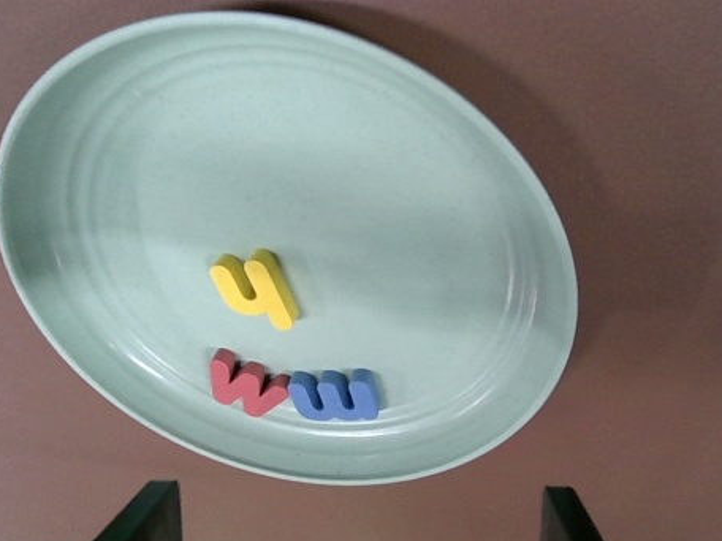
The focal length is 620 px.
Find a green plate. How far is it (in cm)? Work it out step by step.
Pixel: (94, 151)
Edge pixels: (14, 112), (556, 383)
Size in pixels = sqrt((556 - 14)**2 + (383 - 112)**2) = 606 px
Actual size ~ 18.8 cm
Depth = focal length * actual size / size in pixels = 620 * 18.8 / 606 = 19.2 cm
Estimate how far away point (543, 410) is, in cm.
26.6
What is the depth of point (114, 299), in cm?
24.7
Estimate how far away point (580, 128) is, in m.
0.19
